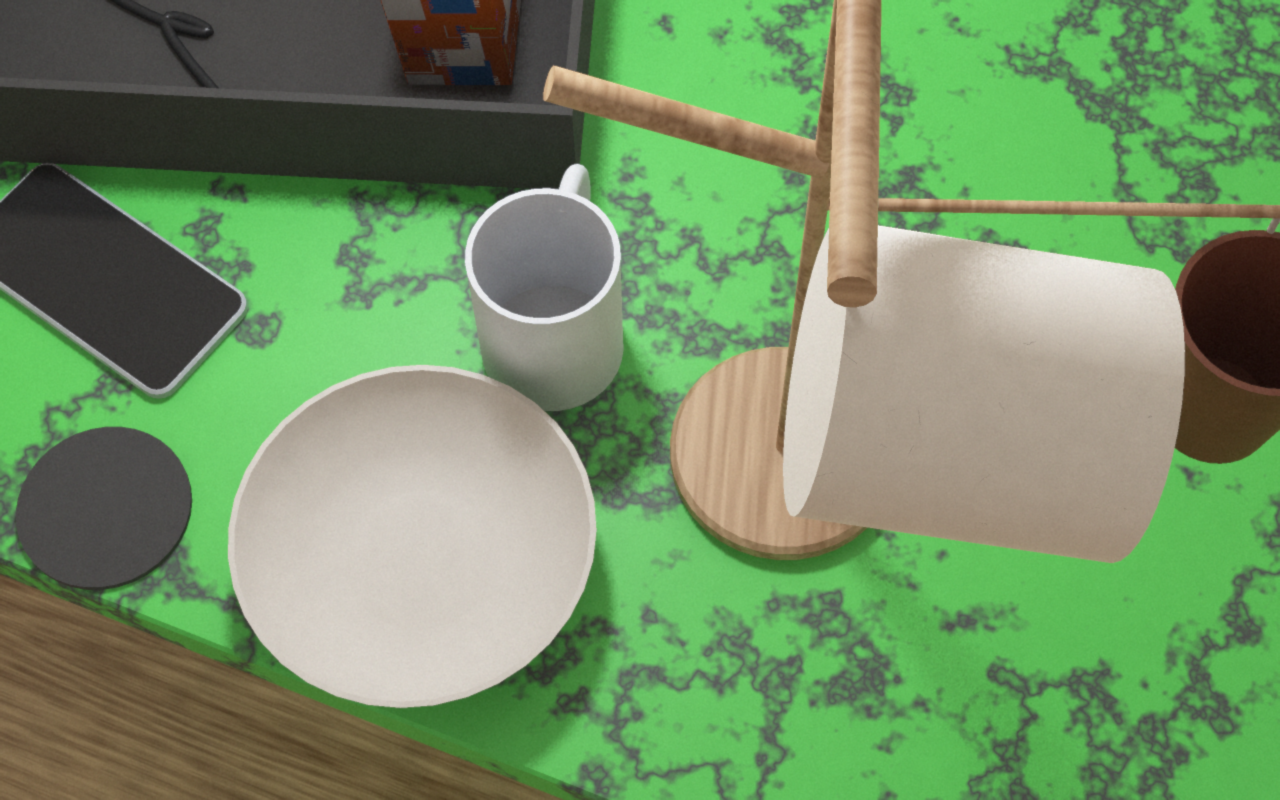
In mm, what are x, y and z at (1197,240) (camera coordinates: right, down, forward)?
(305, -87, 1091)

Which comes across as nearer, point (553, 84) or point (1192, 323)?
point (553, 84)

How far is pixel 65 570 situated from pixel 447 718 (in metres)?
0.211

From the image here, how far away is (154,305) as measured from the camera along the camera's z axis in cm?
106.9

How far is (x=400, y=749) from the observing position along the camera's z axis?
6.021ft

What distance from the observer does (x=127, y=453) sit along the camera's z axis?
3.399 feet

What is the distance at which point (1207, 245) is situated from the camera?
0.797 m

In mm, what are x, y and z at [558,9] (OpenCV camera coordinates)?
(-47, -227, 1158)

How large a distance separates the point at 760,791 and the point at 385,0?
1.505 feet

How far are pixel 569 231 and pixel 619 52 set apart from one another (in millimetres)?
172

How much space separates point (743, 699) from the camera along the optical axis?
98.0 cm

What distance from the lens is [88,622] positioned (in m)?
1.891

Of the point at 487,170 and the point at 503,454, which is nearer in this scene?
the point at 503,454

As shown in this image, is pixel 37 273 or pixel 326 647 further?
pixel 37 273

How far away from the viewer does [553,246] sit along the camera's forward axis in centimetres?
103.9

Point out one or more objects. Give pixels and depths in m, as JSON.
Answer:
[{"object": "cup", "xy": [1234, 341], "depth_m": 0.858}, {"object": "mug", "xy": [548, 278], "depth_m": 1.070}]

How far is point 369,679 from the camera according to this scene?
0.964 m

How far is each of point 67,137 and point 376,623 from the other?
0.329 metres
